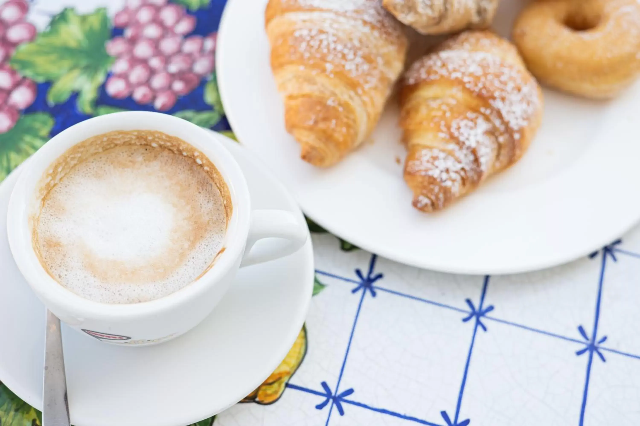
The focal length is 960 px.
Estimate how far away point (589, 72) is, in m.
0.471
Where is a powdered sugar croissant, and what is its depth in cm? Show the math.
Position in the image: (465, 116)
Opposite edges: (423, 210), (501, 39)
Span in the image = sqrt((501 - 423)^2 + (210 - 39)^2) = 188 px
Physical span: about 8.9 cm
Distance from the camera = focal length * physical span / span in the image = 960 * 8.9 / 188 = 45.4 cm
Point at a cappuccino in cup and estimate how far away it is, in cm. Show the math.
Position in the image: (129, 216)
Opposite edges: (33, 236), (229, 197)
Span in the image = sqrt((229 - 33)^2 + (236 - 197)^2) = 200 px
Physical span: about 7.6 cm
Distance from the camera = focal length * physical span / span in the image = 960 * 7.6 / 200 = 36.5 cm
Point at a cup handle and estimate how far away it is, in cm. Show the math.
Position in the image: (274, 231)
Opposite edges: (240, 263), (299, 221)
Span in the image = sqrt((299 - 240)^2 + (263 - 221)^2) = 72 px
Physical span: about 2.8 cm
Distance from the camera = focal length * physical span / span in the image = 960 * 2.8 / 72 = 37.3 cm
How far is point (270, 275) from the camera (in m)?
0.394
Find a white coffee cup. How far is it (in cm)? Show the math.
Position in the image: (178, 301)
Opposite edges: (9, 242), (306, 237)
Span in the image = sqrt((306 - 9)^2 + (242 - 237)^2) = 297 px
Physical span: about 11.0 cm
Distance from the camera = focal length * physical span / span in the image = 960 * 11.0 / 297 = 35.6 cm
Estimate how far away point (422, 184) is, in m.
0.434
